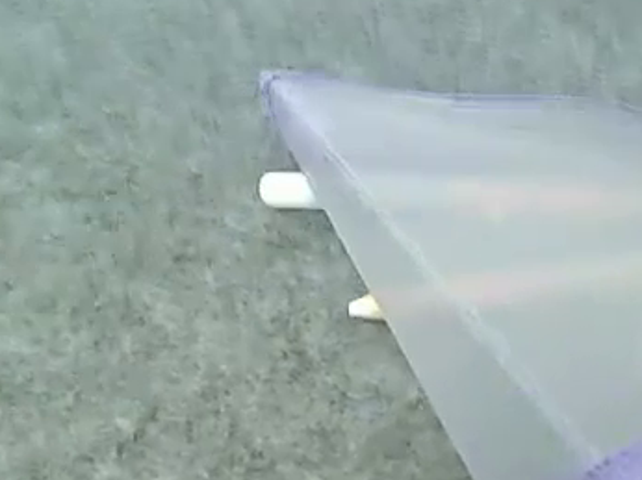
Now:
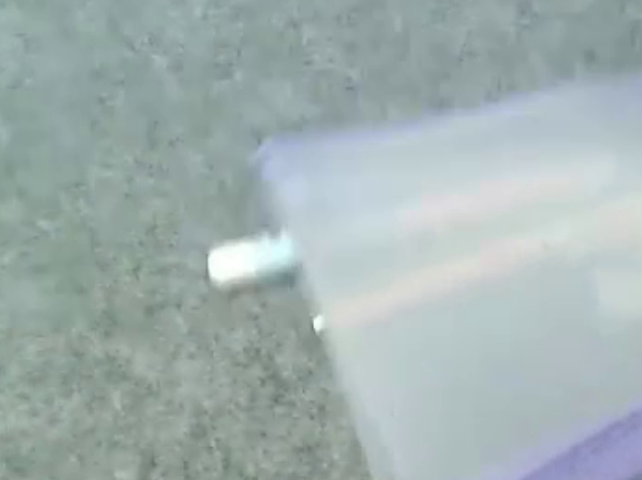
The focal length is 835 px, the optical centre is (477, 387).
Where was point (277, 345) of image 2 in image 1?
[306, 321]
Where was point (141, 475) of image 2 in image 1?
[139, 426]
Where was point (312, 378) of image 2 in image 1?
[337, 362]
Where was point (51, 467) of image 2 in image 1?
[43, 400]
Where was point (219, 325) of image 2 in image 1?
[250, 289]
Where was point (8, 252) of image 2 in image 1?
[39, 172]
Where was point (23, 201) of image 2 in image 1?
[65, 124]
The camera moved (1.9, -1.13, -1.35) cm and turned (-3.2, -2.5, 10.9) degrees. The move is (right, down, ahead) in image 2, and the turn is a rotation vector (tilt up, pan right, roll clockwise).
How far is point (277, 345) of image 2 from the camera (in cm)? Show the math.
Same point in image 1: (306, 321)
Lens distortion: small
Without the rotation = (306, 321) rotated by (3.2, 2.5, -10.9) degrees = (329, 305)
Disparity in x = 329 − 277 = 52 px
Pixels from centre = 329 − 477 = -148 px
Depth = (focal length × move right − pixels from centre × move ahead) ÷ disparity = (835 × 1.9 − (-148) × (-1.35)) ÷ 52 = (1586.5 − 199.8) ÷ 52 = 1386.7 ÷ 52 = 26.7 cm
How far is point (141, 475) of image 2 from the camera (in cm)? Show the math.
Same point in image 1: (139, 426)
Lens distortion: small
Without the rotation = (139, 426) rotated by (3.2, 2.5, -10.9) degrees = (190, 438)
Disparity in x = 190 − 141 = 49 px
Pixels from centre = 190 − 477 = -287 px
Depth = (focal length × move right − pixels from centre × move ahead) ÷ disparity = (835 × 1.9 − (-287) × (-1.35)) ÷ 49 = (1586.5 − 387.45) ÷ 49 = 1199.05 ÷ 49 = 24.5 cm
